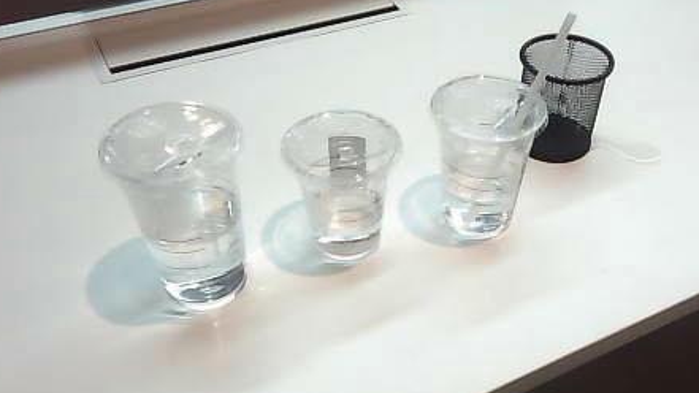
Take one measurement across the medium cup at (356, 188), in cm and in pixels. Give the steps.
True size ≈ 12.5 cm
Edges: (328, 111), (378, 246)
Size in pixels = √((378 - 328)² + (246 - 111)²) = 144 px
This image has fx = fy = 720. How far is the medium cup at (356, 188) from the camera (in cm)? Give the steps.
Distance from the camera = focal length × true size / size in pixels = 720 × 12.5 / 144 = 62.5 cm
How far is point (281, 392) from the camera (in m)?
0.529
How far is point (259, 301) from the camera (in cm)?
59.2
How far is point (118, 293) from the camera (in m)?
0.593
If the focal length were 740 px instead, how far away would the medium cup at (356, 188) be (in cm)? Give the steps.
Distance from the camera = focal length × true size / size in pixels = 740 × 12.5 / 144 = 64.2 cm
